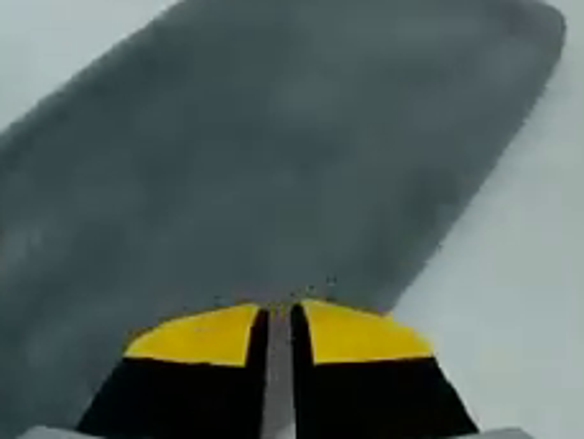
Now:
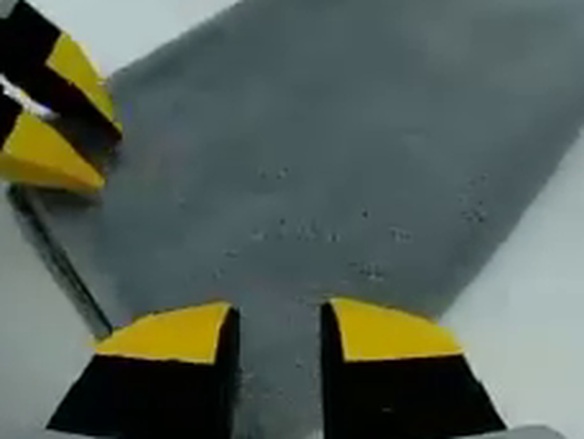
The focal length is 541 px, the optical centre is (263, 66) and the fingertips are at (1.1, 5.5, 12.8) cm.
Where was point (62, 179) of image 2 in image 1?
out of view
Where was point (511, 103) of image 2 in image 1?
[415, 143]
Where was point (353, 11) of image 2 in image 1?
[227, 58]
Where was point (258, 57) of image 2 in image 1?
[125, 118]
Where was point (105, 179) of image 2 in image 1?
out of view
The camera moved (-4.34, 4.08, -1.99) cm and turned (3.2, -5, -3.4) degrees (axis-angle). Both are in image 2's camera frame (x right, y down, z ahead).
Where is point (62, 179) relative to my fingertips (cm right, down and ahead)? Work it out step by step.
In image 1: out of view, so can't triangulate
Estimated depth ≈ 19.1 cm
Right of the camera ≈ -7.6 cm
Down from the camera ≈ 4.3 cm
From the fingertips = (right, down, depth) − fingertips = (-7.6, 4.3, 19.1) − (1.1, 5.5, 12.8) = (-8.7, -1.2, 6.3) cm
Between the fingers? no
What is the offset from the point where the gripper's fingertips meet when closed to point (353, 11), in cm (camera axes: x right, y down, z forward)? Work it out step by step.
In image 1: (227, 58)
Lens distortion: small
Corrected for the turn = (227, 58) rotated by (-3.2, 5, 3.4) degrees = (274, 87)
Disparity in x = 274 − 353 = -79 px
Pixels from centre = 274 − 263 = 11 px
Depth = (focal length × move right − pixels from centre × move ahead) ÷ disparity = (541 × (-4.34) − 11 × (-1.99)) ÷ (-79) = (-2347.94 − (-21.89)) ÷ (-79) = -2326.05 ÷ (-79) = 29.4 cm
Right of the camera = (x − centre x) × depth ÷ focal length = (353 − 263) × 29.4 ÷ 541 = 4.9 cm
Down from the camera = (y − centre y) × depth ÷ focal length = (11 − 66) × 29.4 ÷ 541 = -3.0 cm
From the fingertips = (right, down, depth) − fingertips = (4.9, -3.0, 29.4) − (1.1, 5.5, 12.8) = (3.8, -8.5, 16.6) cm
Between the fingers? no
